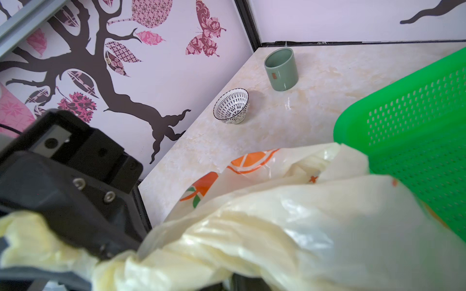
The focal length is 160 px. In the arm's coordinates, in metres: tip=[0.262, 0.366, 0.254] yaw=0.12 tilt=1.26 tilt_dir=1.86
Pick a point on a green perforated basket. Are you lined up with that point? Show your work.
Green perforated basket: pixel (405, 125)
Going straight down, the gripper lands at: (302, 277)
Error right in the picture ~ 0.216 m
Error up in the picture ~ 0.168 m
Picture right, in the arm's axes = (cos(yaw), sin(yaw)) = (cos(0.12), sin(0.12)) = (0.993, 0.120)
Picture up, in the arm's axes = (-sin(yaw), cos(yaw)) = (-0.120, 0.993)
Move = error right * picture right + error up * picture up = 0.216 * (0.993, 0.120) + 0.168 * (-0.120, 0.993) = (0.194, 0.193) m
Goal = tip + move = (0.262, 0.366) + (0.194, 0.193) = (0.456, 0.559) m
Length of the move = sqrt(0.194**2 + 0.193**2) = 0.274 m
Lined up (within 0.02 m)? 0.274 >= 0.02, so no
